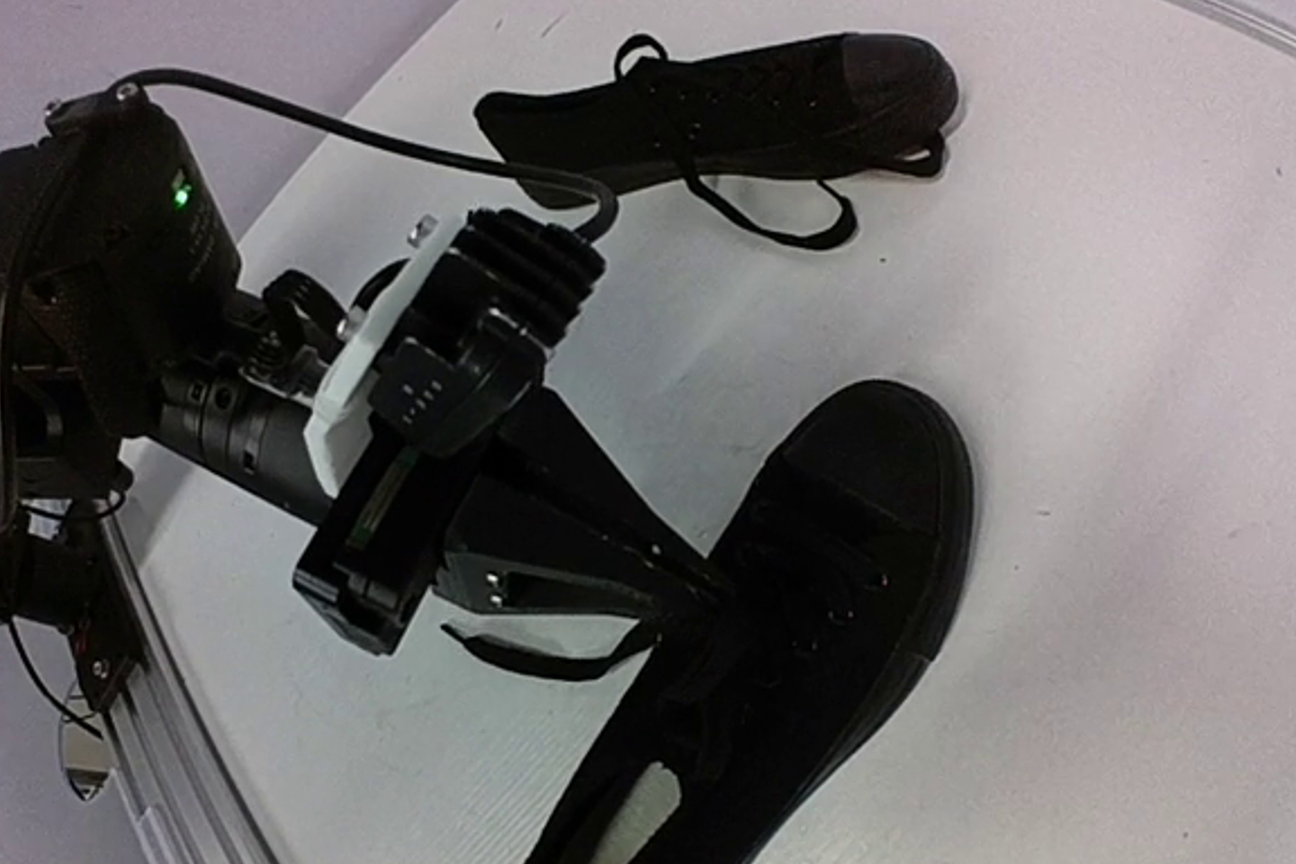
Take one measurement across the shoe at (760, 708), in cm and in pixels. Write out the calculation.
Real size ≈ 7.7 cm
Opposite edges: (657, 643), (842, 760)
Size in pixels = √((842 − 657)² + (760 − 643)²) = 219 px
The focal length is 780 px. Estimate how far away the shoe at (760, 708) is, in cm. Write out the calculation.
Distance = focal length × real size ÷ size in pixels = 780 × 7.7 ÷ 219 = 27.4 cm
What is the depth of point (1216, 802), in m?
0.205
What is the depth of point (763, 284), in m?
0.353
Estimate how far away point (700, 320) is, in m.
0.362
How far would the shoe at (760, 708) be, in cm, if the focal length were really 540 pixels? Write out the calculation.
Distance = focal length × real size ÷ size in pixels = 540 × 7.7 ÷ 219 = 19.0 cm
